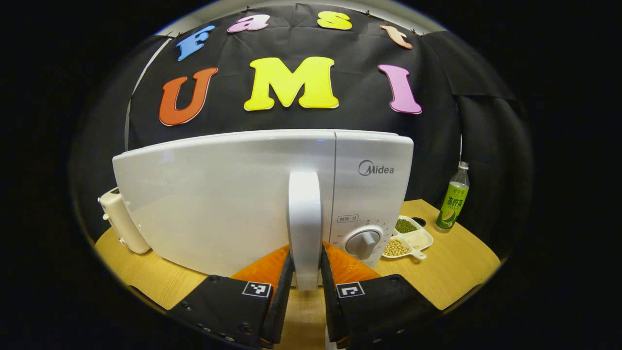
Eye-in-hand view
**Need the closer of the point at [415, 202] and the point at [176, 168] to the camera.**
The point at [176, 168].

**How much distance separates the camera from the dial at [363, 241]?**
0.126 m.

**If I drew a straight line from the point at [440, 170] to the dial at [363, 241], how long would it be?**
0.716 m.

